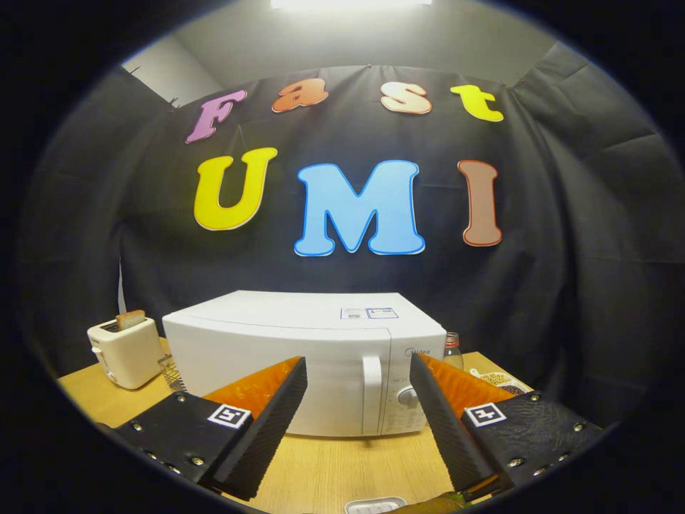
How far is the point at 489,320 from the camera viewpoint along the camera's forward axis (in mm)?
589

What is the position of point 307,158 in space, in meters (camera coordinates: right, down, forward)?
(-0.110, -0.344, 0.648)

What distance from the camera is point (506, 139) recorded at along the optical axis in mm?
601

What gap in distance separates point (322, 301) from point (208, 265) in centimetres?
44.6

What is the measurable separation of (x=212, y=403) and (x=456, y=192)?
0.718m

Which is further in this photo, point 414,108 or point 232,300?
point 414,108

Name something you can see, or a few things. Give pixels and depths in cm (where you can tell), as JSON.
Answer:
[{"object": "white microwave", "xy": [330, 367], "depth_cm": 25.8}, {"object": "wire basket", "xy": [172, 373]}, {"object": "counter", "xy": [340, 471]}, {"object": "white vertical handle", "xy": [372, 384], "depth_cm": 23.3}, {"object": "round knob", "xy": [407, 397], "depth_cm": 25.0}, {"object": "small white container", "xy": [374, 505]}]

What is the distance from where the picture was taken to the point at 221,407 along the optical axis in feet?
0.226

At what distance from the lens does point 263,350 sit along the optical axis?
258 mm

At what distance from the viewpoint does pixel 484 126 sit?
24.20 inches

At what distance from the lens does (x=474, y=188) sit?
599 mm

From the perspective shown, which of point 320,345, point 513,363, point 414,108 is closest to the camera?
point 320,345

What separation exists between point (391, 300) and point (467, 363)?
1.130 feet

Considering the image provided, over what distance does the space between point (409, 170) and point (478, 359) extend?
2.157 ft

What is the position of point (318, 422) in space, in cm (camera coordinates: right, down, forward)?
(-4.3, 28.2, 26.3)

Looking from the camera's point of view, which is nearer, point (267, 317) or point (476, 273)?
point (267, 317)

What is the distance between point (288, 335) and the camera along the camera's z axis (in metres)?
0.260

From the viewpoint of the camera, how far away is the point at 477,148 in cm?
60.9
